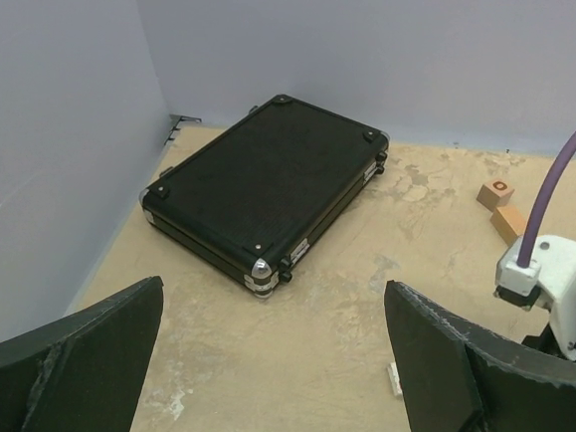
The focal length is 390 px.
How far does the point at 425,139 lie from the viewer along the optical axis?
2.116 ft

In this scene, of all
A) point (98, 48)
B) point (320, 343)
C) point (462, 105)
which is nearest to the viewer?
point (320, 343)

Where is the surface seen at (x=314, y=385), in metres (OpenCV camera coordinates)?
(0.026, 0.167, 0.377)

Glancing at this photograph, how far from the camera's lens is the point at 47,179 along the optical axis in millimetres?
438

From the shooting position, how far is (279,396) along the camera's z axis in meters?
0.372

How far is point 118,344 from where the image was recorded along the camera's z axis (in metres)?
0.108

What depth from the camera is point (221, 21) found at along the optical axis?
1.907 ft

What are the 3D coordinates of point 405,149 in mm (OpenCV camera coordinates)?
(189, -106, 623)

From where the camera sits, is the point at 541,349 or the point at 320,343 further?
the point at 320,343

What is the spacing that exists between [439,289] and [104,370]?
415 mm

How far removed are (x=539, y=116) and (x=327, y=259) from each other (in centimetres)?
41.4

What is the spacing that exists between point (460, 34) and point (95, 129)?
1.675ft

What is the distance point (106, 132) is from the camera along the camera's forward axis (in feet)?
1.772

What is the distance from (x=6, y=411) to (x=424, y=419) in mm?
97

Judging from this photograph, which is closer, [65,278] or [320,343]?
[320,343]

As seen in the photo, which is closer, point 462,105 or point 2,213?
point 2,213

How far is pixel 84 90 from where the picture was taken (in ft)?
1.598

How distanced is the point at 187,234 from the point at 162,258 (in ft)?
0.202

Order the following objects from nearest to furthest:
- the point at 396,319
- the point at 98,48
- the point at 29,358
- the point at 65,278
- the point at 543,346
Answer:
the point at 29,358 → the point at 396,319 → the point at 543,346 → the point at 65,278 → the point at 98,48

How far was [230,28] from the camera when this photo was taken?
0.588m

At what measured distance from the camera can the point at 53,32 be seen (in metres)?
0.428

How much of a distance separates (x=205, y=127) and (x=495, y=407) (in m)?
0.679

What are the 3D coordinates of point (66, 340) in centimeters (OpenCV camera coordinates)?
(-4.9, 2.7, 8.5)
